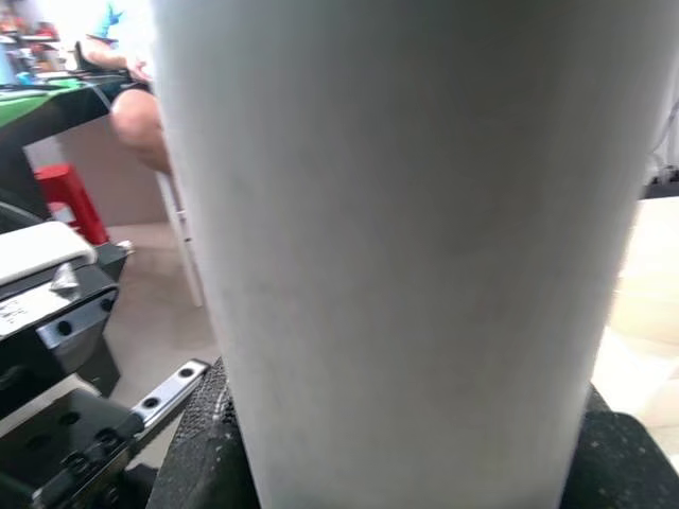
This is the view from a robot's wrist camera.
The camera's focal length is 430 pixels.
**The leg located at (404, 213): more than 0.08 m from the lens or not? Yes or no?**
No.

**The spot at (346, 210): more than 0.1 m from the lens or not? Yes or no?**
No.

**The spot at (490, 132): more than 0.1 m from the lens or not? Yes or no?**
No.

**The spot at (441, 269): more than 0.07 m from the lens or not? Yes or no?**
No.

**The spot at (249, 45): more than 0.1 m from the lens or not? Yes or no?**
No.

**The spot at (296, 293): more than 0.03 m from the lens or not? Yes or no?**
Yes.

